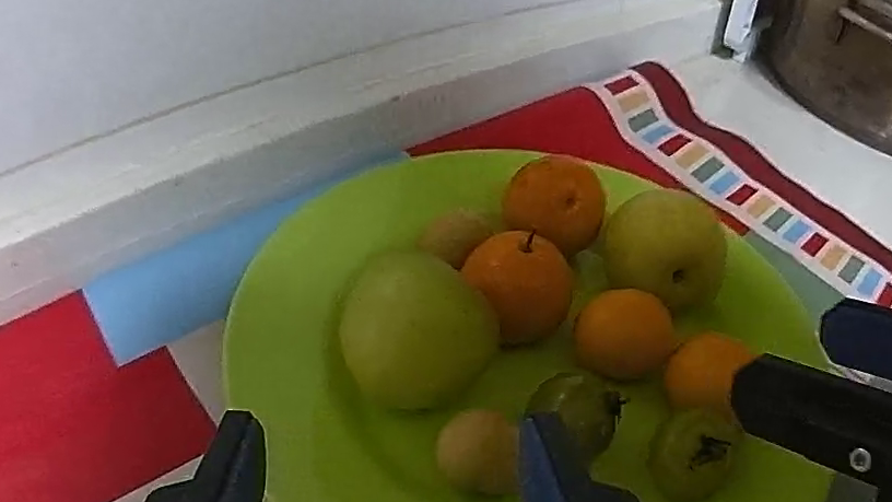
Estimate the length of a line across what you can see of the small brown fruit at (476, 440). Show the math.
True size ~ 2.5 cm
Edges: (474, 494), (478, 408)
Size in pixels = sqrt((478 - 474)**2 + (494 - 408)**2) = 86 px
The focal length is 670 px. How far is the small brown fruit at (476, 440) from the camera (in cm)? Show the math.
Distance from the camera = focal length * true size / size in pixels = 670 * 2.5 / 86 = 19.5 cm
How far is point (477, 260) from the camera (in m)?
0.23
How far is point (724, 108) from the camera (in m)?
0.41
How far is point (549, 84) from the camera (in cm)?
36.3
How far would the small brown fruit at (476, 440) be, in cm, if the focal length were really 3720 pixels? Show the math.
Distance from the camera = focal length * true size / size in pixels = 3720 * 2.5 / 86 = 108.1 cm
